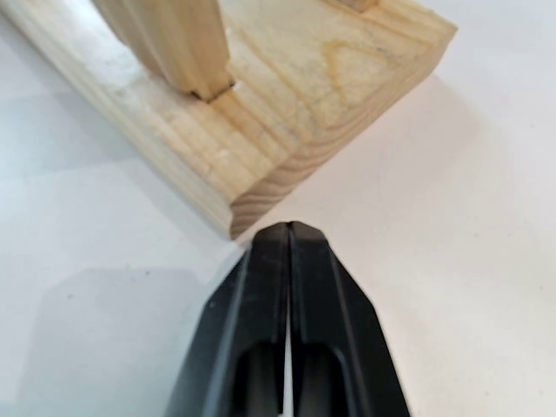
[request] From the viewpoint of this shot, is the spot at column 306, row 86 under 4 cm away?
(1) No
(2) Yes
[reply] 1
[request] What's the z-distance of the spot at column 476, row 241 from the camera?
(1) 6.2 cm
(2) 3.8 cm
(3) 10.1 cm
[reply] 3
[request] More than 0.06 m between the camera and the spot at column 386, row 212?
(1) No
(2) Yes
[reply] 2
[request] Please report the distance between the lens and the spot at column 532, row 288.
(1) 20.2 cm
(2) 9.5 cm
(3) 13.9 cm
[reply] 2
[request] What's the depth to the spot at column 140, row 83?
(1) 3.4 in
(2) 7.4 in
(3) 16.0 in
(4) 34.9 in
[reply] 1
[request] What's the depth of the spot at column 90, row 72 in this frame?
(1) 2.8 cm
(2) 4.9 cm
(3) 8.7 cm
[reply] 3
